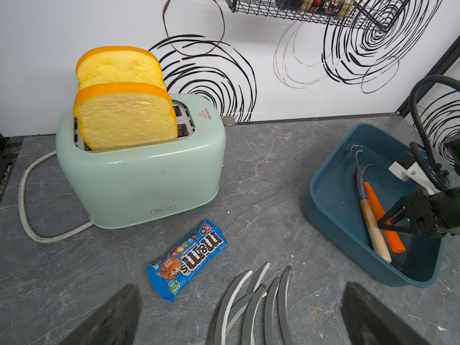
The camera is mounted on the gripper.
Which side edge, right or left, would the toaster at (134,185) leave the frame through if it took the shortest horizontal path out? left
If the gripper and the orange-handled sickle at (398,248) were listed in the camera's left-to-right order, would the orange-handled sickle at (398,248) come first? no
In the horizontal range covered by the orange-handled sickle at (398,248) and the toaster at (134,185), is the toaster at (134,185) at the left or right end? left
If someone viewed this photo upside down, would the orange-handled sickle at (398,248) look lower than the toaster at (134,185) to them? no
